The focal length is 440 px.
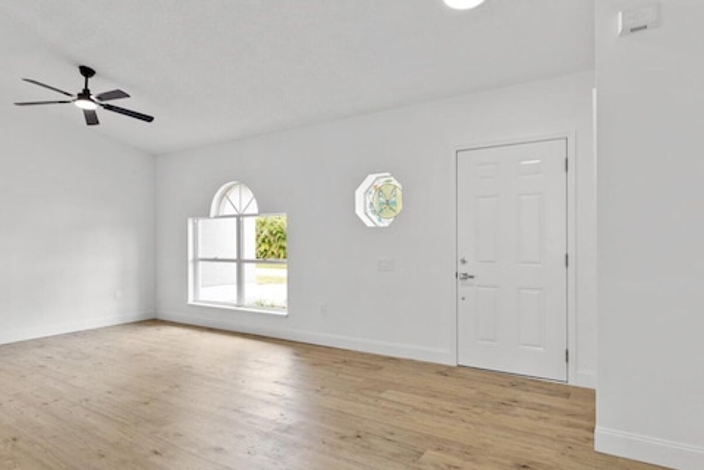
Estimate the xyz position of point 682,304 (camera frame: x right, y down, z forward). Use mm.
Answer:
(1754, 378, 2467)

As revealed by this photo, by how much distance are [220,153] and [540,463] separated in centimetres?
521

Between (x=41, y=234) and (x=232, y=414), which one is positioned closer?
(x=232, y=414)

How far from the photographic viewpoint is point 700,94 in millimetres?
2478

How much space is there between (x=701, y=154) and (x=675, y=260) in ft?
1.85

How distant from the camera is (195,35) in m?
3.61

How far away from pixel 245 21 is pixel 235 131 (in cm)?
232

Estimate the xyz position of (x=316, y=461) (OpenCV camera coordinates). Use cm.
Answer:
(-20, 126, 236)

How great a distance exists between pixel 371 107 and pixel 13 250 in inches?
185

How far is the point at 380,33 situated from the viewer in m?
3.43

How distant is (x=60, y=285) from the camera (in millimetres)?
5576

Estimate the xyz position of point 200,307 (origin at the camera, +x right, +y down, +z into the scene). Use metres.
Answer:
(-2.24, 1.07, 6.22)

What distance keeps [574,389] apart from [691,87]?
7.75 feet

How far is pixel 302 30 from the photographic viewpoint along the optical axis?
3459 mm

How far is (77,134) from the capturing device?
228 inches

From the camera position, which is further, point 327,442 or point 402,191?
point 402,191

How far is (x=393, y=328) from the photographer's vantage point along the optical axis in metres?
4.62

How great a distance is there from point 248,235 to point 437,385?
11.1ft

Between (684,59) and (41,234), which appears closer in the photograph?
(684,59)

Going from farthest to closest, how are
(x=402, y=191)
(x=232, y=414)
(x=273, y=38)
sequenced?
1. (x=402, y=191)
2. (x=273, y=38)
3. (x=232, y=414)

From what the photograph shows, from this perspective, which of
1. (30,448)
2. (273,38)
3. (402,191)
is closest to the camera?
(30,448)

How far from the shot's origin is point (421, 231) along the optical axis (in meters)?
4.50

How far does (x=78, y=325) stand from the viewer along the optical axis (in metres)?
5.71
